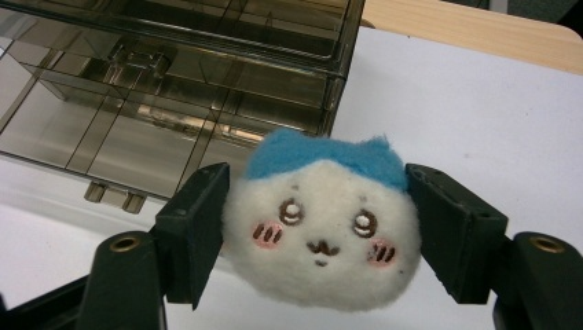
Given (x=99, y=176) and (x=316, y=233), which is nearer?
(x=316, y=233)

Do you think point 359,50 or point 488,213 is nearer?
point 488,213

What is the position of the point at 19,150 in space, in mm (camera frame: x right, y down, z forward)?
(-219, -11, 240)

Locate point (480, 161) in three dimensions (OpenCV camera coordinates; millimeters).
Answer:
(154, -2, 241)

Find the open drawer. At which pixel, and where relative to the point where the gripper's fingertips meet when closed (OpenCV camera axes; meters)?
(117, 129), offset (-0.154, -0.035, 0.136)

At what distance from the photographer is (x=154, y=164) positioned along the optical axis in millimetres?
237

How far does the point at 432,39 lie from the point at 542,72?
0.107 m

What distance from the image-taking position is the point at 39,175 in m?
0.231

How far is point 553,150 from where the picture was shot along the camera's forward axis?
24.6cm

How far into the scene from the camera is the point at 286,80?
0.513ft

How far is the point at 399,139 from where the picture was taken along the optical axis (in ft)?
0.815

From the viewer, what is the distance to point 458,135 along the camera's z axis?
25.1 centimetres

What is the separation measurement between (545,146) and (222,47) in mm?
269

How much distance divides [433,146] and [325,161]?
0.680 feet

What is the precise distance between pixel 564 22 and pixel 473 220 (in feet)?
4.605

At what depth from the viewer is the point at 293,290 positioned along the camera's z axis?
0.070 metres

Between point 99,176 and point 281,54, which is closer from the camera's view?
point 281,54

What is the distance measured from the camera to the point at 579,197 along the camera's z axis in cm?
22.9
